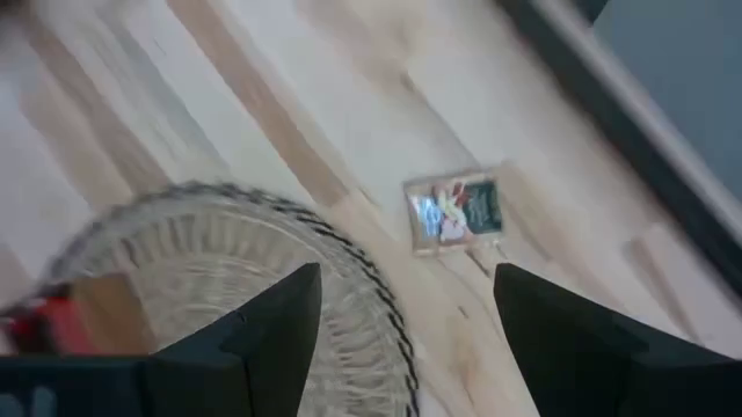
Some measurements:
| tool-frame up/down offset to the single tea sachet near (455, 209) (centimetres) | down 5 |
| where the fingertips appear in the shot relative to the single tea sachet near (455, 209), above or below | below |
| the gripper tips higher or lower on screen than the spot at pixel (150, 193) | lower |
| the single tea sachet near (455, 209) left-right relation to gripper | right |
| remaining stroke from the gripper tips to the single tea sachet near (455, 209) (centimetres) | 20 |
